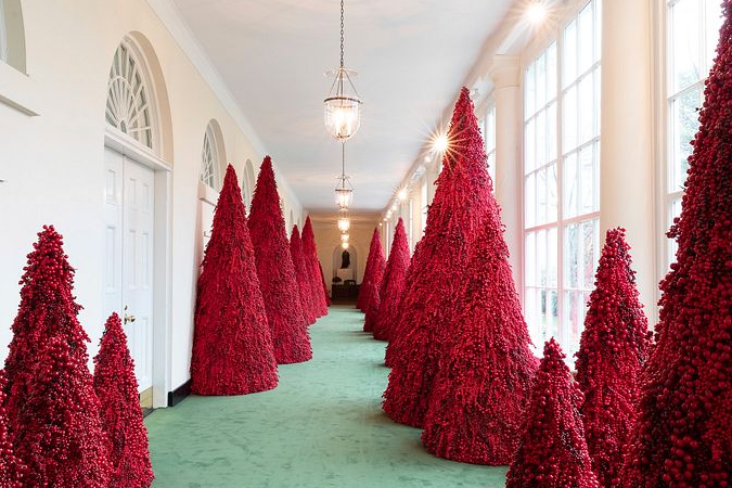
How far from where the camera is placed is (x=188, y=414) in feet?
18.3

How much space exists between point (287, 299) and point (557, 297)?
398cm

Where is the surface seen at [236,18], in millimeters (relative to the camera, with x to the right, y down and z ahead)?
(-1182, -2067, 5970)

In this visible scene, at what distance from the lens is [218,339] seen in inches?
258

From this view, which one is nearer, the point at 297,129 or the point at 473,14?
the point at 473,14

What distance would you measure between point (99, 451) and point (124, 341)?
1.45 meters

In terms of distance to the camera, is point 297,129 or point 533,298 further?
point 297,129

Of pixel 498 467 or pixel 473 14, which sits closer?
pixel 498 467

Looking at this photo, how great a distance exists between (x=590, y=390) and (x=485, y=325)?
1.63 meters

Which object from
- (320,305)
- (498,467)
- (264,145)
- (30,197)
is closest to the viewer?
(30,197)

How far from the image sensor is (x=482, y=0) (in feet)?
18.2

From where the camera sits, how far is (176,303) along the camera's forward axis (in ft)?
20.1

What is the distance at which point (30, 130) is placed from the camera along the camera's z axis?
325 cm

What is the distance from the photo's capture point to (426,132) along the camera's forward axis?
416 inches

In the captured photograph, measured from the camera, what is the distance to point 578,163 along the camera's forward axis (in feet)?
16.9

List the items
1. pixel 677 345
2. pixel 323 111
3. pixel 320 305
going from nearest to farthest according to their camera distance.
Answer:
pixel 677 345, pixel 323 111, pixel 320 305

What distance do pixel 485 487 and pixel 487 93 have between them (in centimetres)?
567

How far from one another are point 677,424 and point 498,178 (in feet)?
19.4

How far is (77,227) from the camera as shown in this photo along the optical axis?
3.85 m

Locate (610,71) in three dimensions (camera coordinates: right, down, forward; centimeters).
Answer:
(150, -106, 388)

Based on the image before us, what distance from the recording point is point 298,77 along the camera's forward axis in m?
7.75

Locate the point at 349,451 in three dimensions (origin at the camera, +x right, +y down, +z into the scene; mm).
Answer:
(-111, 1457, 4382)

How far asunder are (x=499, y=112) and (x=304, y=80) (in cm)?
244
